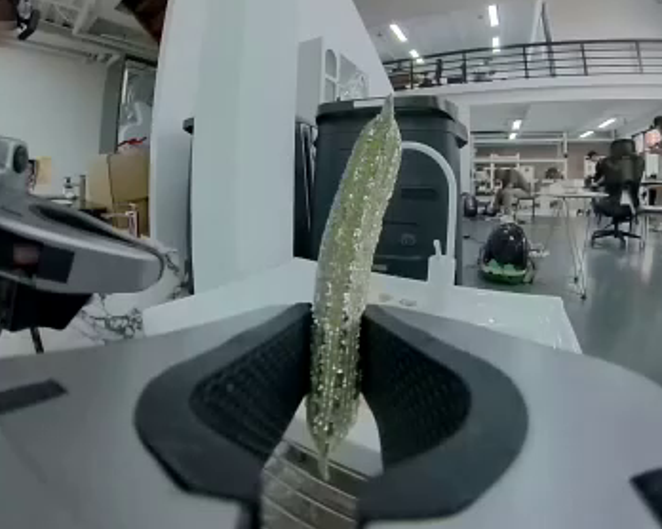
[request] please estimate depth for the spot at pixel [554, 269]
[reply] approximately 2.20 meters
[request] How distant is the cucumber located at [350, 246] from the spot at pixel [567, 71]? If it isn't there, say "can't see it".
[reply] approximately 7.31 meters
[request] Give me the range from the camera to the spot at pixel [128, 198].
[reply] approximately 1.39 meters
